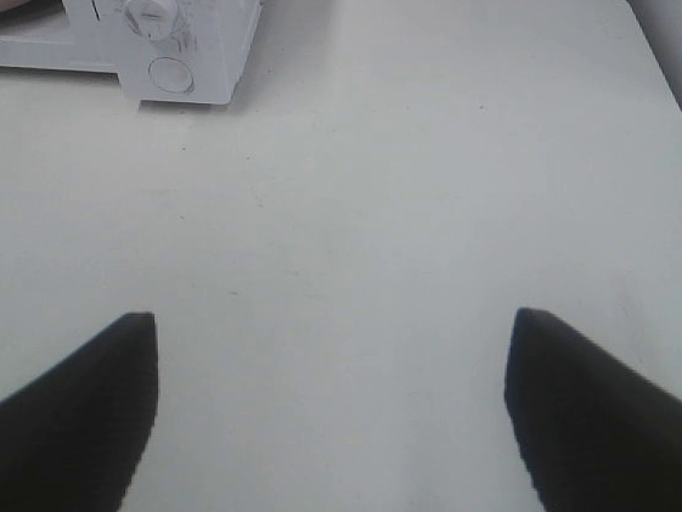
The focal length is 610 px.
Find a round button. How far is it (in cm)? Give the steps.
Location: (169, 73)
Opposite edges: (150, 68), (192, 82)
Size in the image = √((192 - 150)² + (82 - 68)²) = 44 px
Physical size ≈ 3.6 cm
Depth = focal length × physical size / size in the image = 610 × 3.6 / 44 = 49.9 cm
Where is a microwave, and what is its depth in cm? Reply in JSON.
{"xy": [153, 6], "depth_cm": 44.3}
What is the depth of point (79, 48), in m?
0.497
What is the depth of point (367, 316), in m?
0.403
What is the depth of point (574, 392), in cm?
9.4
